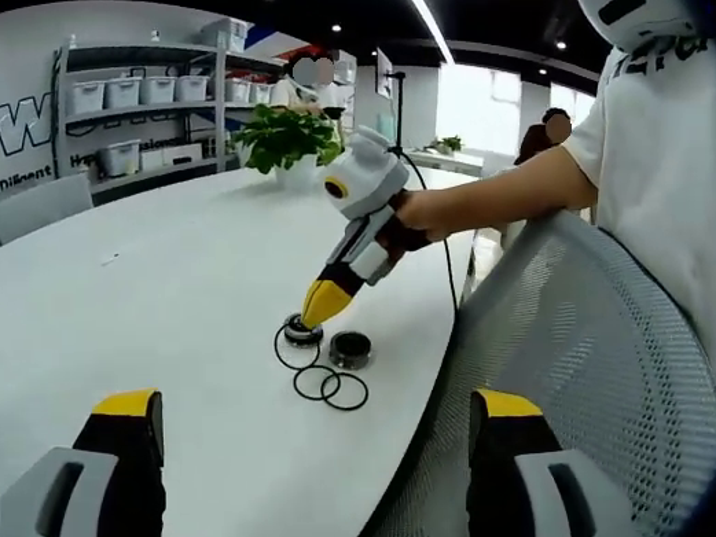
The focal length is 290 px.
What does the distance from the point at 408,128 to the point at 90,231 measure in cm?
576.0

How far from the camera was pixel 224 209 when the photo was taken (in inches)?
28.99

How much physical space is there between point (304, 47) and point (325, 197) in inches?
163.81

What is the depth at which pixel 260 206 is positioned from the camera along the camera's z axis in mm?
767

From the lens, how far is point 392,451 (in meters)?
0.198

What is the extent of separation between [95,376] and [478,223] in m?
0.464

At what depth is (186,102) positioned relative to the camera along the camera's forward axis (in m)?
1.756

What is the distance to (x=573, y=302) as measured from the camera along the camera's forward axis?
7.35 inches

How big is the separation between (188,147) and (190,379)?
268.2cm

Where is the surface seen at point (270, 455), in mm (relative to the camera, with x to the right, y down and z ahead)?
(-64, 145, 183)

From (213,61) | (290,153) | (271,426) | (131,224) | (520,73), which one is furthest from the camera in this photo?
(520,73)

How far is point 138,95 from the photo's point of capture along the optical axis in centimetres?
141.1

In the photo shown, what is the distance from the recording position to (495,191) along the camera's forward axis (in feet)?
0.990

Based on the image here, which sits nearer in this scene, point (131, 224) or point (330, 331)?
point (330, 331)

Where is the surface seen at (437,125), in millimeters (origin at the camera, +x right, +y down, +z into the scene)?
(1624, -2781, 5089)

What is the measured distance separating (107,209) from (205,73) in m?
2.483

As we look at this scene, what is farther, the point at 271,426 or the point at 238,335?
the point at 238,335

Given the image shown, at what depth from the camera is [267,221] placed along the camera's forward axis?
65.3 centimetres

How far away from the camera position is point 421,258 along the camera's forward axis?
52.8 cm

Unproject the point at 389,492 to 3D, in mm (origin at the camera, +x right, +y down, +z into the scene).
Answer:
(29, 172, 174)

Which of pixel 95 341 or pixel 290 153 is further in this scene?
pixel 290 153

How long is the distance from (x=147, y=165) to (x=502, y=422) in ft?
8.930

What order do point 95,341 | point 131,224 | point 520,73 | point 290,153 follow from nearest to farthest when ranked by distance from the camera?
point 95,341 → point 131,224 → point 290,153 → point 520,73
